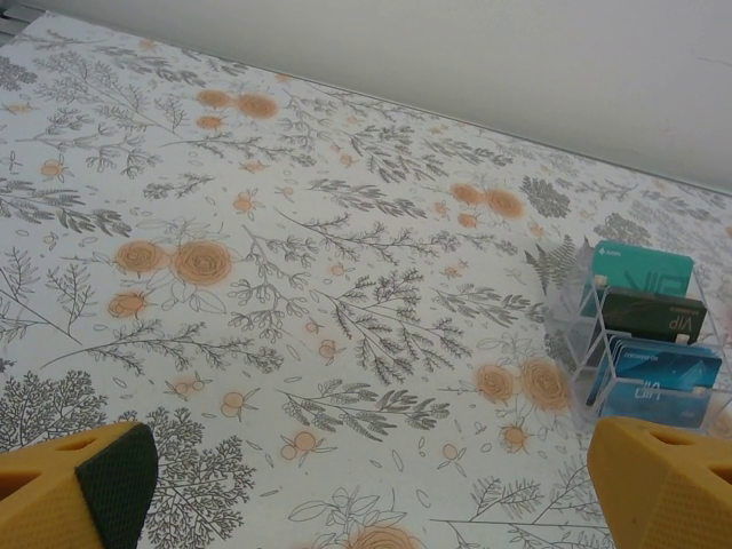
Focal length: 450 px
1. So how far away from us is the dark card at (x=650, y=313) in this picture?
32.1 centimeters
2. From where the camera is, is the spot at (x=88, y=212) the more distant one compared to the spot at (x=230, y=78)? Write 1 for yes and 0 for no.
0
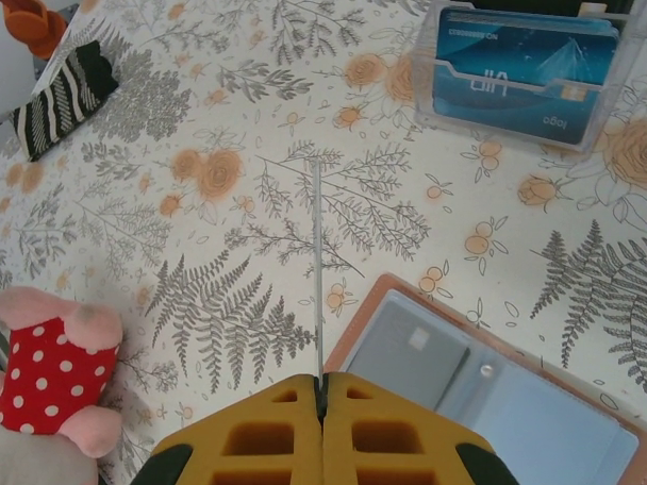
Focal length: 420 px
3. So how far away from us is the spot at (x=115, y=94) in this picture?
44.8 centimeters
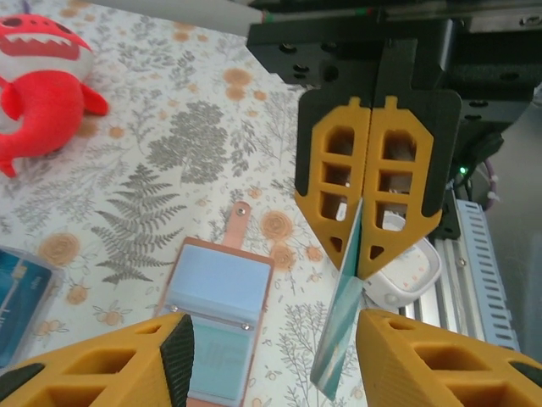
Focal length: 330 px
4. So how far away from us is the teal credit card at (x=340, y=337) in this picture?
11.0 centimeters
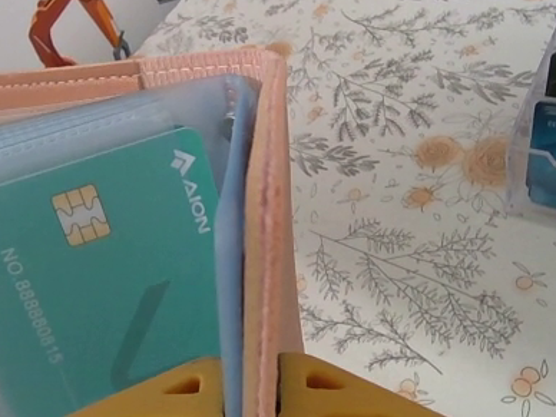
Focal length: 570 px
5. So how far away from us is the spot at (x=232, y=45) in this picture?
60.2 centimeters
